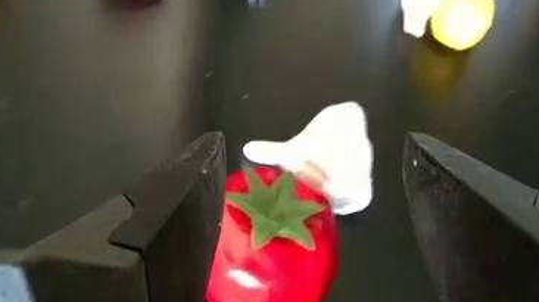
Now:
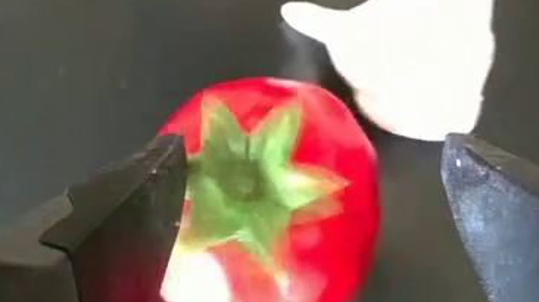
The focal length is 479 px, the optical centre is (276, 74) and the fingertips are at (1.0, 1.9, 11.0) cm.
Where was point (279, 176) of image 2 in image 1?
[291, 205]
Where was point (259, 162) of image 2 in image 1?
[279, 200]
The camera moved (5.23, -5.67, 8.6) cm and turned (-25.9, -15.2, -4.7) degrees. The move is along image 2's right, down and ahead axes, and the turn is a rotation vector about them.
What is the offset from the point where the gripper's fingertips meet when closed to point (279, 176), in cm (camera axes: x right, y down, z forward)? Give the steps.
In image 1: (291, 205)
Lens distortion: small
With the camera's turn undone = (291, 205) rotated by (25.9, 15.2, 4.7) degrees = (421, -10)
Parallax in y = -10 − 176 = -186 px
Pixels from centre = -10 − 74 = -84 px
Depth = (focal length × move down − pixels from centre × move ahead) ÷ parallax = (479 × (-5.67) − (-84) × 8.6) ÷ (-186) = (-2715.93 − (-722.4)) ÷ (-186) = -1993.53 ÷ (-186) = 10.7 cm
Right of the camera = (x − centre x) × depth ÷ focal length = (279 − 276) × 10.7 ÷ 479 = 0.1 cm
Down from the camera = (y − centre y) × depth ÷ focal length = (176 − 74) × 10.7 ÷ 479 = 2.3 cm
Offset = (right, down, depth) − fingertips = (0.1, 2.3, 10.7) − (1.0, 1.9, 11.0) = (-0.9, 0.4, -0.3) cm
Would the fingertips close on that exact spot? yes
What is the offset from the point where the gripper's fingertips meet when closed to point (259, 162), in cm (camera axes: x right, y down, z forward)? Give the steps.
In image 1: (279, 200)
Lens distortion: small
With the camera's turn undone = (279, 200) rotated by (25.9, 15.2, 4.7) degrees = (409, -16)
Parallax in y = -16 − 162 = -178 px
Pixels from centre = -16 − 74 = -90 px
Depth = (focal length × move down − pixels from centre × move ahead) ÷ parallax = (479 × (-5.67) − (-90) × 8.6) ÷ (-178) = (-2715.93 − (-774)) ÷ (-178) = -1941.93 ÷ (-178) = 10.9 cm
Right of the camera = (x − centre x) × depth ÷ focal length = (259 − 276) × 10.9 ÷ 479 = -0.4 cm
Down from the camera = (y − centre y) × depth ÷ focal length = (162 − 74) × 10.9 ÷ 479 = 2.0 cm
Offset = (right, down, depth) − fingertips = (-0.4, 2.0, 10.9) − (1.0, 1.9, 11.0) = (-1.4, 0.1, -0.1) cm
Would the fingertips close on that exact spot? yes
